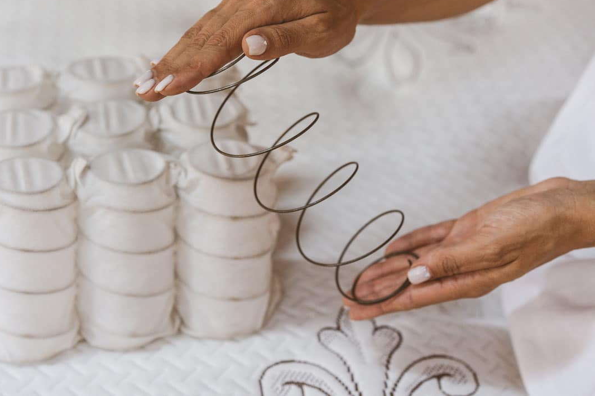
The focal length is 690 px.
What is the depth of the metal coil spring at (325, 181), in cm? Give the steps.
Endpoints: (218, 69), (398, 293)
Real size ≈ 23.9 cm
Size in pixels = √((398 - 218)² + (293 - 69)²) = 287 px
Distance from the camera = focal length × real size / size in pixels = 690 × 23.9 / 287 = 57.5 cm
